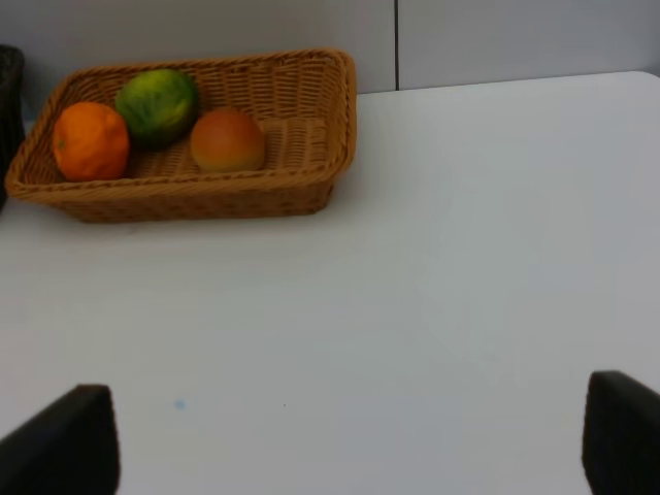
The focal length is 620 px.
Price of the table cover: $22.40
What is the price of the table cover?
The table cover costs $22.40.
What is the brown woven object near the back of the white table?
It is a wicker basket.
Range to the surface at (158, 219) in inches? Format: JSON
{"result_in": 22.1}
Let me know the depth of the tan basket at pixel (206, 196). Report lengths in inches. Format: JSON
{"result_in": 20.1}
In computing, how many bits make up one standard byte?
Eight bits
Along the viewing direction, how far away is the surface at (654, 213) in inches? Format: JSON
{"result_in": 20.6}
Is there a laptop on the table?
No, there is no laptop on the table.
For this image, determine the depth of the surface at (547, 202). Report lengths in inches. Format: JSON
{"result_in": 21.4}
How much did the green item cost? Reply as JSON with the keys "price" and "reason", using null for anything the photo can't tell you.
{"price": null, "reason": "The photo does not show what the green item cost."}
